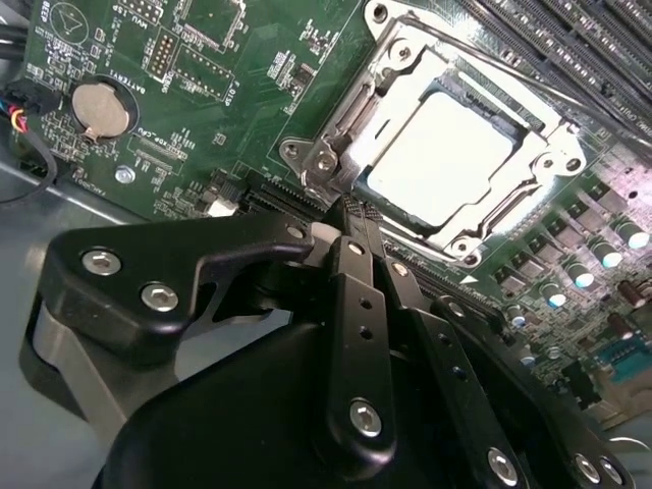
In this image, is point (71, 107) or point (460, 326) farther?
point (71, 107)

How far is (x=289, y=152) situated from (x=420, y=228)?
0.206ft

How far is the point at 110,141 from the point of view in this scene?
155 mm

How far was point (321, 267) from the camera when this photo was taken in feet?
0.369

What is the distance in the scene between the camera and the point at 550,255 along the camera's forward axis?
0.565 ft

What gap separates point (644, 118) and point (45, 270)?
0.186 m

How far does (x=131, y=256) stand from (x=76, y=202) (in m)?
0.113

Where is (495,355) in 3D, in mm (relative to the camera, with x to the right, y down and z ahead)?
(44, 29, 104)

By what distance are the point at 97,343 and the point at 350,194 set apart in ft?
0.360

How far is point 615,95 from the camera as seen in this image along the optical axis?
14.0 centimetres

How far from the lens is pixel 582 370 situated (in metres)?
0.216

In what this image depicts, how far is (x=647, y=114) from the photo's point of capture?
0.467 ft

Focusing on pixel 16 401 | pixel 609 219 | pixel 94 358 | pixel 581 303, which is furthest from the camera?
pixel 16 401

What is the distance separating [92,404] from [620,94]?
0.583 ft

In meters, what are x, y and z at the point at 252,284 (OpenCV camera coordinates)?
(-0.019, 0.011, 0.106)

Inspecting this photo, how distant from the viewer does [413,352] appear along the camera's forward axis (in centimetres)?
9.2

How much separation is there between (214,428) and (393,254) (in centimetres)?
13.5

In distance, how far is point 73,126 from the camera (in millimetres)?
153

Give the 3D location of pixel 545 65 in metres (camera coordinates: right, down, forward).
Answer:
(0.074, -0.059, 0.134)

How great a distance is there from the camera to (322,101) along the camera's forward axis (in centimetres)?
14.5

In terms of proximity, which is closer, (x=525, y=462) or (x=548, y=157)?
(x=525, y=462)

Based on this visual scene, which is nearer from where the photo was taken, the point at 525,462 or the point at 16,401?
the point at 525,462

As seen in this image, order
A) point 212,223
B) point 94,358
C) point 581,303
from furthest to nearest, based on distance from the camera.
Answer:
1. point 581,303
2. point 212,223
3. point 94,358
